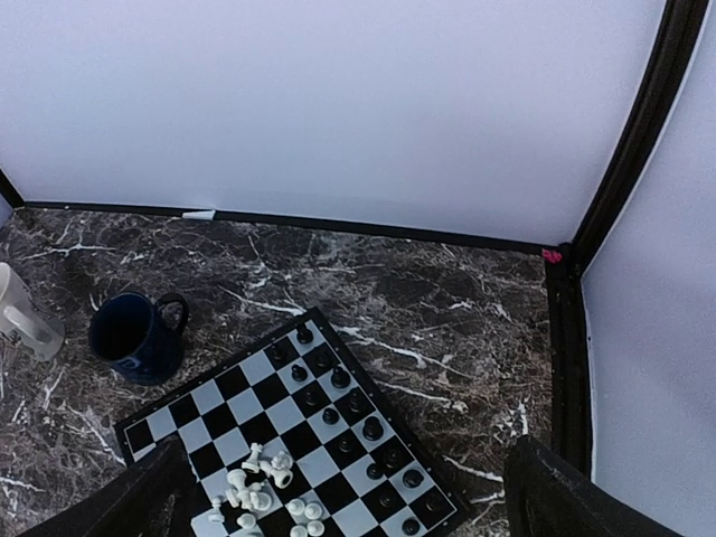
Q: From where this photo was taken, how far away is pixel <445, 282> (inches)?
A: About 18.2 in from the camera.
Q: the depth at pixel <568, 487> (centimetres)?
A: Roughly 6.3 cm from the viewpoint.
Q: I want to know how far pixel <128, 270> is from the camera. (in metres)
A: Roughly 0.523 m.
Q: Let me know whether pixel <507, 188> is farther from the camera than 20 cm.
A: yep
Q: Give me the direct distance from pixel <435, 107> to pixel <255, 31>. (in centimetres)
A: 21.2 cm or so.
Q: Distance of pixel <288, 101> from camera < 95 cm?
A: yep
